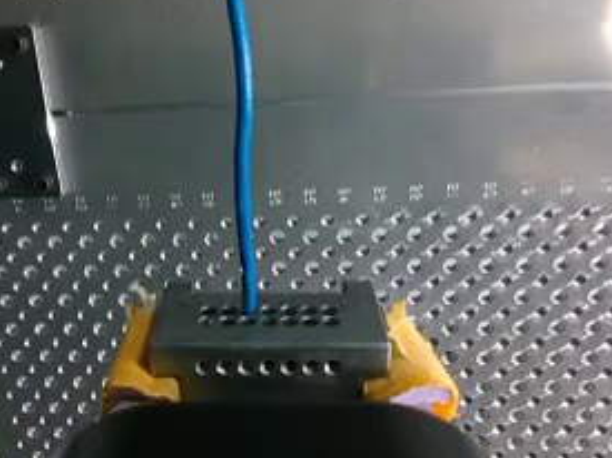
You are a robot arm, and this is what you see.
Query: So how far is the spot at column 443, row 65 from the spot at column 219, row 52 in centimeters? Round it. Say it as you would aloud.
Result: Twelve centimetres.
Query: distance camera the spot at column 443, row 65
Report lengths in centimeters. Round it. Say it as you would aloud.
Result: Thirty-six centimetres.
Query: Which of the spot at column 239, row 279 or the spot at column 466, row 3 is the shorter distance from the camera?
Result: The spot at column 466, row 3.
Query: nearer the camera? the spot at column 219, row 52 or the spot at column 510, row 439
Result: The spot at column 219, row 52.
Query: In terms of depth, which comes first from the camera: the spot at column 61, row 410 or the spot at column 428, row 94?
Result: The spot at column 428, row 94.
